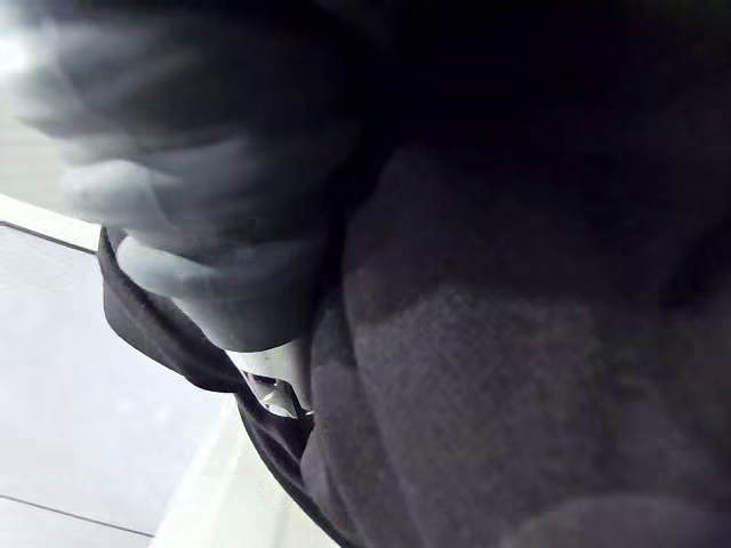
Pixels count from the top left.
- Q: distance between the surface at x=599, y=272 and the surface at x=435, y=530? Tell me briefly.
- Best guess: 60mm.
- Which of the surface at x=63, y=490 and the surface at x=446, y=419 is at the greater distance from the camera? Tell me briefly.
- That's the surface at x=63, y=490.
- What's the distance from my viewpoint to the surface at x=427, y=303? Tell me briefly.
- It's about 75mm away.
- Do you think the surface at x=435, y=530 or the surface at x=113, y=384 is closer to the camera? Tell me briefly.
- Closer: the surface at x=435, y=530
- distance from camera to the surface at x=599, y=272? Tell me briefly.
- I'd say 61mm.
- is the camera less than 30mm away from the surface at x=209, y=188
Reply YES or NO.
- NO
